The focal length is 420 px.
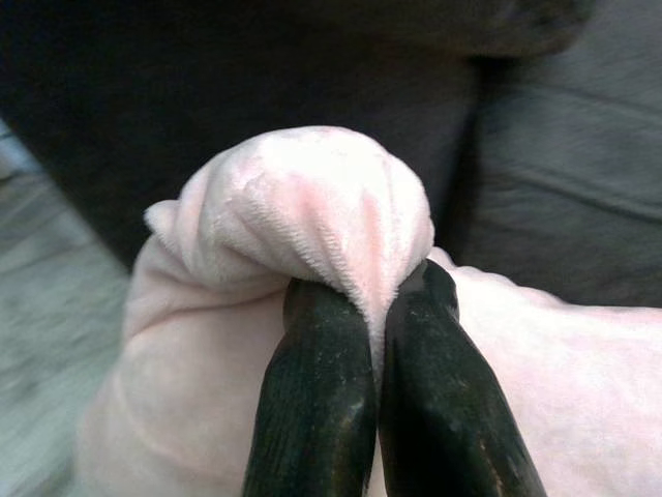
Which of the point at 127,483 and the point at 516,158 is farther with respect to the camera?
the point at 516,158

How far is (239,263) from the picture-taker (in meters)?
0.085

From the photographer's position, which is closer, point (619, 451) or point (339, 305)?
point (339, 305)

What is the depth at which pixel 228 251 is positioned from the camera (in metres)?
0.084

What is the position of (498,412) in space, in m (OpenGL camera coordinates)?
(0.022, -0.022, -0.056)

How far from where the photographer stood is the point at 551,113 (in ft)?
0.574

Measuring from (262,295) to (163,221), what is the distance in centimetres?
3.1

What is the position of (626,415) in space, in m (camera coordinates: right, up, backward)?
(0.083, -0.047, -0.116)

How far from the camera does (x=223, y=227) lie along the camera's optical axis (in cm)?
7.8

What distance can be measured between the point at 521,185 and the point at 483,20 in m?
0.084

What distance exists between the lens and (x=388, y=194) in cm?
7.4

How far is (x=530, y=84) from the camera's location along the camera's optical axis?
174mm

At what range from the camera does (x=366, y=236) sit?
70 mm

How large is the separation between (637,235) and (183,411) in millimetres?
209

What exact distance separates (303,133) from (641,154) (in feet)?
0.553

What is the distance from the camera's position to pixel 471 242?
0.720 ft

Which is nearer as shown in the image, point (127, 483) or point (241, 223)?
point (241, 223)

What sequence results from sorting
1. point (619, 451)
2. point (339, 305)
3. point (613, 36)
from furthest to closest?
point (613, 36), point (619, 451), point (339, 305)

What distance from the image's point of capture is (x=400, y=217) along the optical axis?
0.245ft

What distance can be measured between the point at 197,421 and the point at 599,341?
12.4 cm

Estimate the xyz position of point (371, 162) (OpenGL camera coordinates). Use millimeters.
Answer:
(7, 16, -77)

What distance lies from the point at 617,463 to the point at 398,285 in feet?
0.294

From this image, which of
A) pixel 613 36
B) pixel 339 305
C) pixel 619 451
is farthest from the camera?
pixel 613 36
